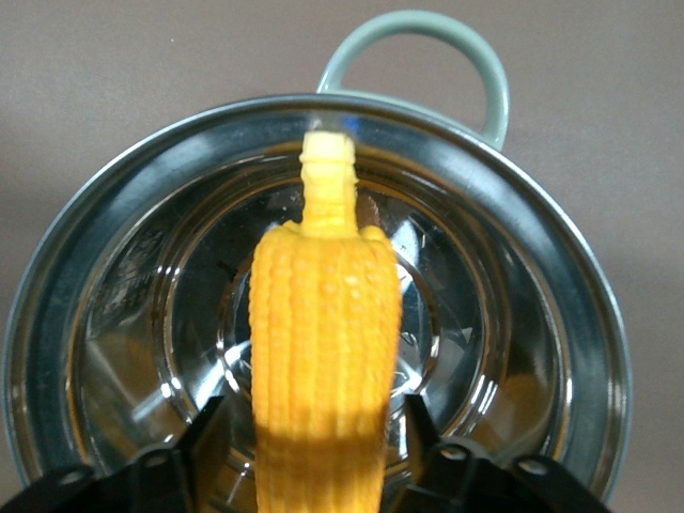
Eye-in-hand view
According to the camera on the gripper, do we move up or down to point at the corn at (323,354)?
Up
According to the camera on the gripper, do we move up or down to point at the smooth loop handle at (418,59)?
Up
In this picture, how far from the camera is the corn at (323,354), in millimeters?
About 147 mm
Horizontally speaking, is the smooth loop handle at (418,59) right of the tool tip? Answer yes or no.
Yes
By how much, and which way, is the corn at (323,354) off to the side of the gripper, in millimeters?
Right 3 mm
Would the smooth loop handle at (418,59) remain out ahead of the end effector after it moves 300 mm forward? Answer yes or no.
No
